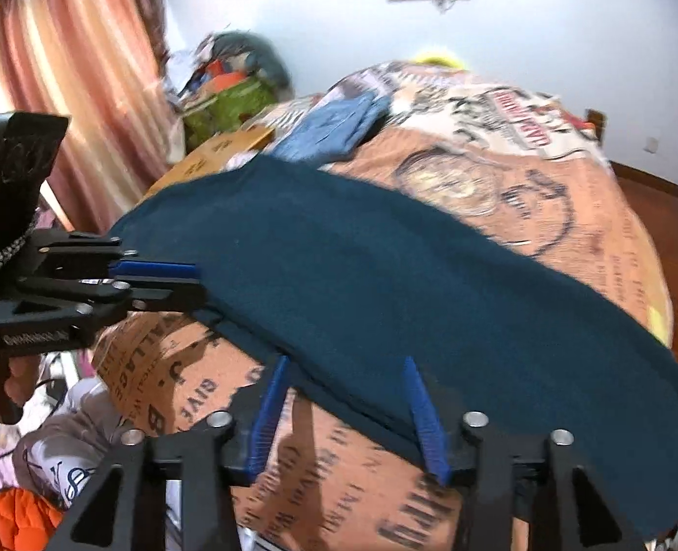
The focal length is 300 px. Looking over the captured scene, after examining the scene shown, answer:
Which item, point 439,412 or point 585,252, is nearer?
point 439,412

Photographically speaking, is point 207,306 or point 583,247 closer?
point 207,306

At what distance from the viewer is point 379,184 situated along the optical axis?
0.893 feet

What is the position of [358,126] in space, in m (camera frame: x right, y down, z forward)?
(0.028, -0.221, 0.407)

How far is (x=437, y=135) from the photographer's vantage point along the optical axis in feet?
1.36

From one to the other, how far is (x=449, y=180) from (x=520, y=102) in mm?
365

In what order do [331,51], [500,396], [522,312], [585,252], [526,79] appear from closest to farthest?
1. [500,396]
2. [522,312]
3. [585,252]
4. [526,79]
5. [331,51]

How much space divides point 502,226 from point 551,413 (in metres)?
0.21

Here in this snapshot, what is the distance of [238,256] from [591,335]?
26.5 cm

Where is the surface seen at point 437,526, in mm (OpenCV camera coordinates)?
(44, 112, 94)

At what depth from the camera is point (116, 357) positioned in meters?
0.17

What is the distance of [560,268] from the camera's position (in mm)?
218

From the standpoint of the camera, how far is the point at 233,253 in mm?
231

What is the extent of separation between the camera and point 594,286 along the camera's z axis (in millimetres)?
193

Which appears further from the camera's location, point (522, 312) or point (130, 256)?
point (522, 312)

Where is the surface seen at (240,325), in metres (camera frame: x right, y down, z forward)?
(-0.056, 0.028, 0.165)

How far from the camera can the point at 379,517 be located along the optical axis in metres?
0.10

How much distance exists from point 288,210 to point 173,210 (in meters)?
0.27

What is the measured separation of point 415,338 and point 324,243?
0.10m

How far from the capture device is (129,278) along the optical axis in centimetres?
12.8

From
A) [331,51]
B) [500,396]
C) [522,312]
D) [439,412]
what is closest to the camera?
[439,412]

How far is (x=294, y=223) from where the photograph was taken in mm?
245

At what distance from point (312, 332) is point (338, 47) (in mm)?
1714
